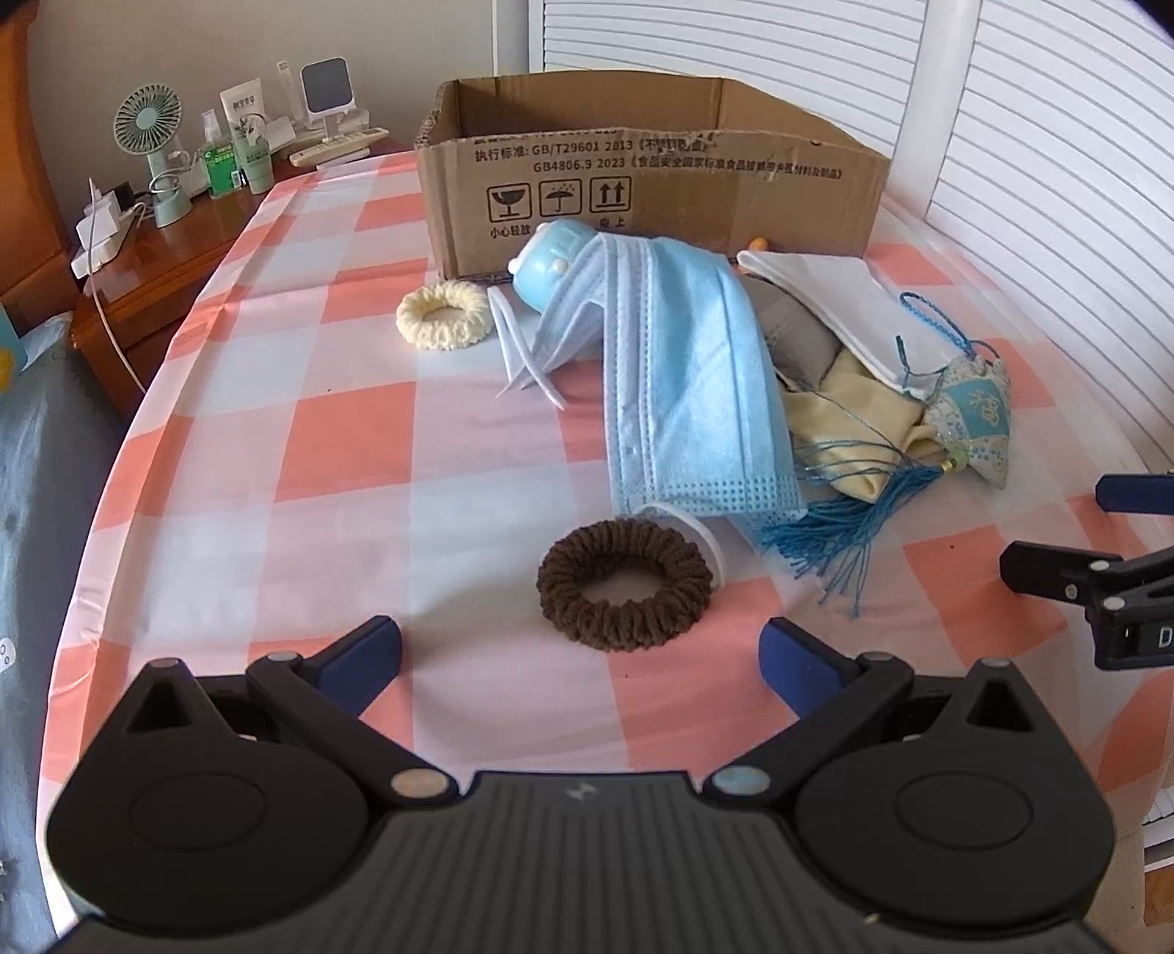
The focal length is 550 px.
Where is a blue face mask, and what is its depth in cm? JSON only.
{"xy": [690, 390], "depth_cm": 15.9}
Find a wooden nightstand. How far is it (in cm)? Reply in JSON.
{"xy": [169, 243], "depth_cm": 46.6}
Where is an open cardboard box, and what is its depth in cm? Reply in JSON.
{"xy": [646, 184], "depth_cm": 23.2}
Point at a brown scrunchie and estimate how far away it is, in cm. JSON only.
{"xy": [624, 584], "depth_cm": 15.4}
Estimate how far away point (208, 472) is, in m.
0.187
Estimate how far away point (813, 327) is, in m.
0.211
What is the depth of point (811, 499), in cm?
17.5
